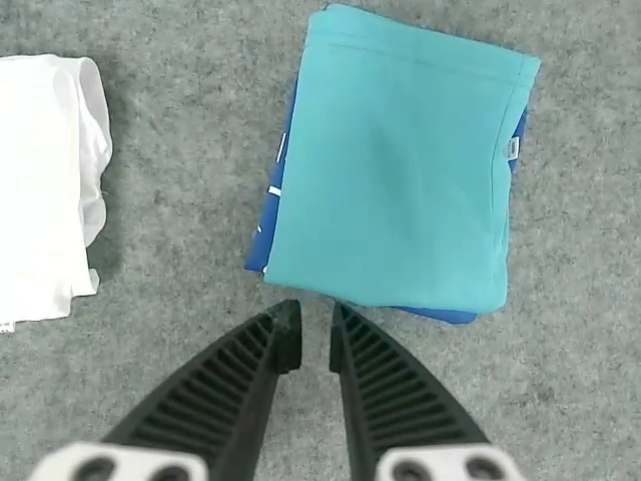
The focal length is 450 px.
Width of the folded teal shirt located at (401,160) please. Maybe 5.6 in.
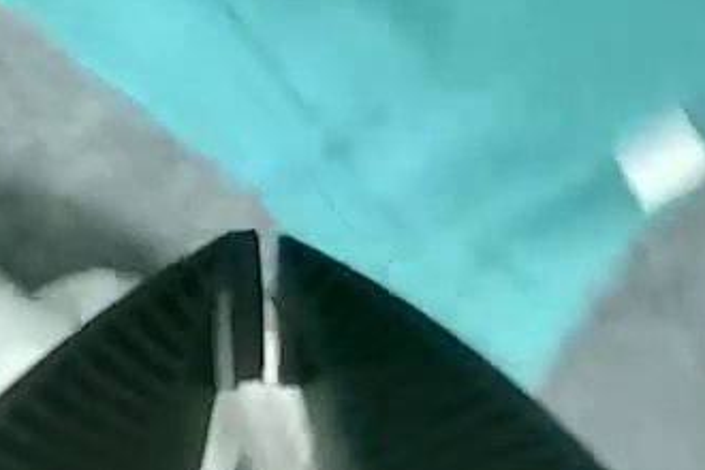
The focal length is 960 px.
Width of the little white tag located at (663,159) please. Maybe 0.6 in.
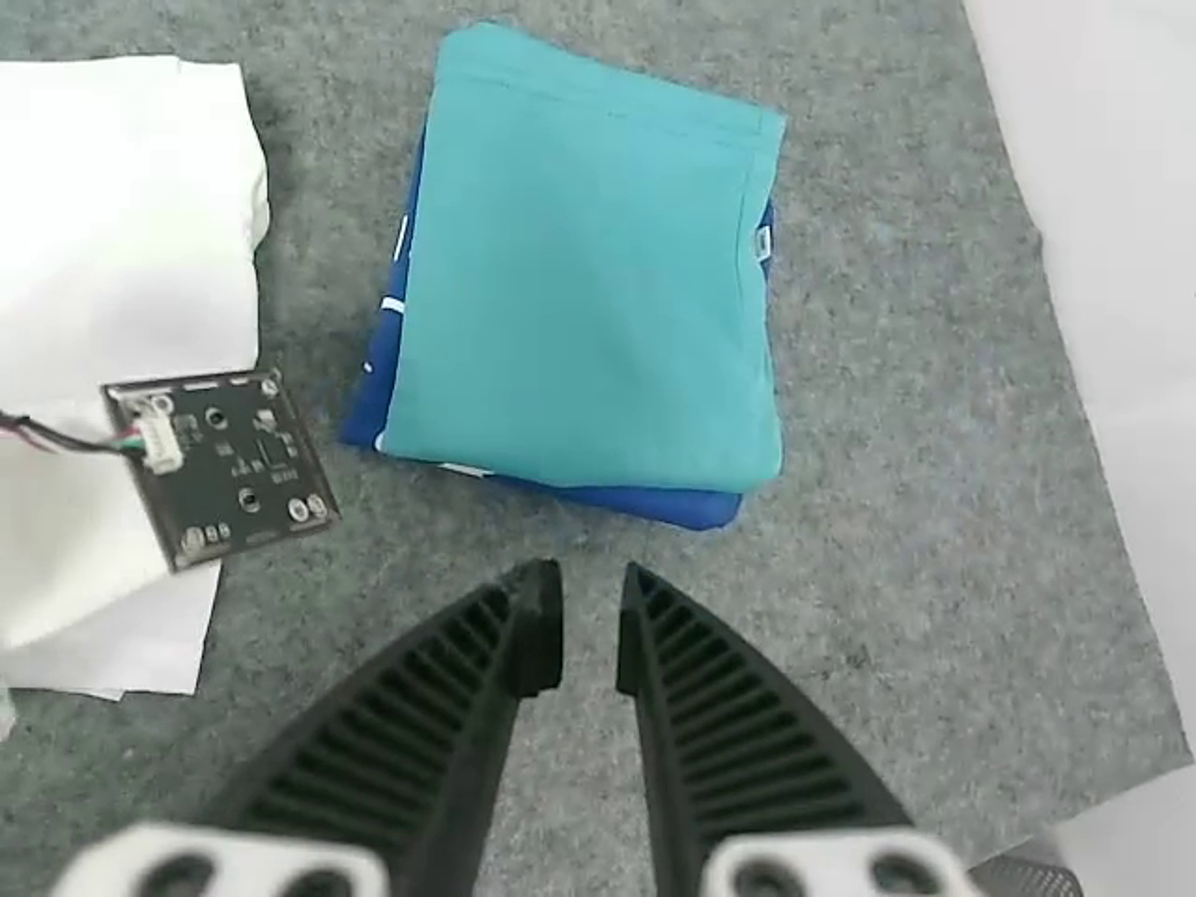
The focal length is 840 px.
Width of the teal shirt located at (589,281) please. Maybe 5.6 in.
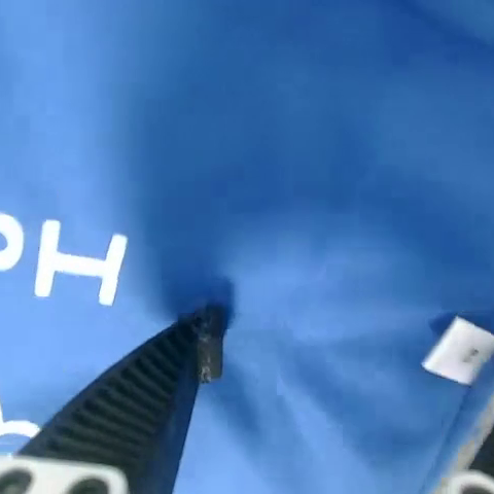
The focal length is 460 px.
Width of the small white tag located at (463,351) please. Maybe 0.6 in.
